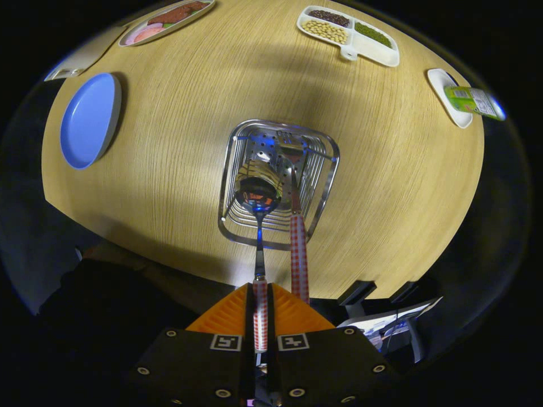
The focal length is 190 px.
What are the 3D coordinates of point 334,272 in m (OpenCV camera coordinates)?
(0.117, 0.141, 0.303)

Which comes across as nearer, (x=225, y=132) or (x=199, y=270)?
(x=225, y=132)

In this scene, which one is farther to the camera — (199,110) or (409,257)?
(409,257)

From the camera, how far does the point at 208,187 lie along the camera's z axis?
0.234 meters

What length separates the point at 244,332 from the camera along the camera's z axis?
68 mm

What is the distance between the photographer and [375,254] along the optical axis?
283 mm

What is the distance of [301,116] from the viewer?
192mm

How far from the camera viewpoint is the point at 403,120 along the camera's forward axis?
0.183 metres

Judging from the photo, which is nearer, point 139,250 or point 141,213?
point 141,213

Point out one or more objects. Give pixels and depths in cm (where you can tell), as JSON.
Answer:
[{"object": "spoon", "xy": [259, 226]}, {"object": "wire cutlery holder", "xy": [278, 183]}, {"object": "fork", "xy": [296, 238], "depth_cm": 14.9}]

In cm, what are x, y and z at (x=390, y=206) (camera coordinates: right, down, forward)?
(18.1, 0.2, 24.0)

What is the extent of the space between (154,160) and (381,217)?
34.6 centimetres

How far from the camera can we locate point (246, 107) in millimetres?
188

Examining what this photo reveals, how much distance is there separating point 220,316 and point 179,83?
0.283 metres

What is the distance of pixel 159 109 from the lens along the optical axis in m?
0.183

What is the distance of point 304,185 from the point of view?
0.714ft

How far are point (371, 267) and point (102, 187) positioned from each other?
0.538 meters

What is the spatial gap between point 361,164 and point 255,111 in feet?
0.492
